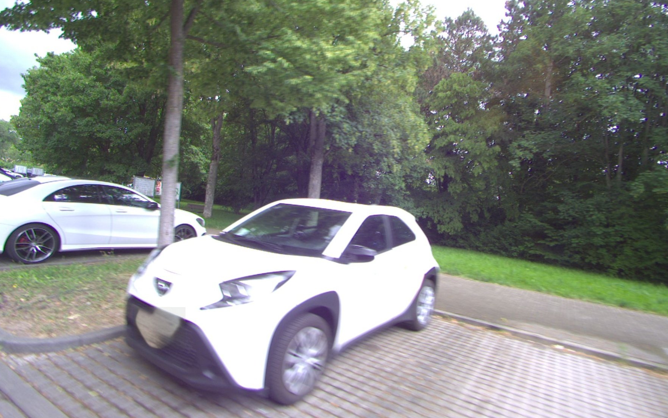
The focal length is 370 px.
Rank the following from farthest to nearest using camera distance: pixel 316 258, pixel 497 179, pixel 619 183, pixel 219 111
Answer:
pixel 497 179 → pixel 619 183 → pixel 219 111 → pixel 316 258

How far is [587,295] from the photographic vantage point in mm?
7718

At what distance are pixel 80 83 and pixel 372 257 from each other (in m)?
25.0

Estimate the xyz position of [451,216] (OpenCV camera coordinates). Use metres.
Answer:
(7.27, 0.47, 22.88)

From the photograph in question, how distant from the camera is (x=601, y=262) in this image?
17.7 m

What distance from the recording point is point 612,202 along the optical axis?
726 inches

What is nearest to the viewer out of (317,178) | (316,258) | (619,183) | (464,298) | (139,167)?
(316,258)

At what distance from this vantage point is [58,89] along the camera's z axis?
87.1 feet

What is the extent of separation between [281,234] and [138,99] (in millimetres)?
21549

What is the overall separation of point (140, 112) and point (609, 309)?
2828cm

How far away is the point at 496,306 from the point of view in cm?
614

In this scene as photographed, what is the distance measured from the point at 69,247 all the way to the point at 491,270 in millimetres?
9688

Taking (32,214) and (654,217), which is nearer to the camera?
(32,214)

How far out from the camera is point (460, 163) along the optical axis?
84.3 ft

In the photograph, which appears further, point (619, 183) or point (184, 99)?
point (619, 183)

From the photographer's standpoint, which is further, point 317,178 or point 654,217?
point 654,217

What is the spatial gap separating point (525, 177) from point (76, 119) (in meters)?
28.8

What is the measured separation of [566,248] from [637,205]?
3614 mm

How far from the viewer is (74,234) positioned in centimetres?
655

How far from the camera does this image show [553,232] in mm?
19799

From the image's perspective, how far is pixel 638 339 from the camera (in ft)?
16.6

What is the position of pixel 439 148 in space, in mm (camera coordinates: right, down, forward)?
(6574, -3574, 23007)

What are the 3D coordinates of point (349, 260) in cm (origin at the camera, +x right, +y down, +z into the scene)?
(14, 44, 329)
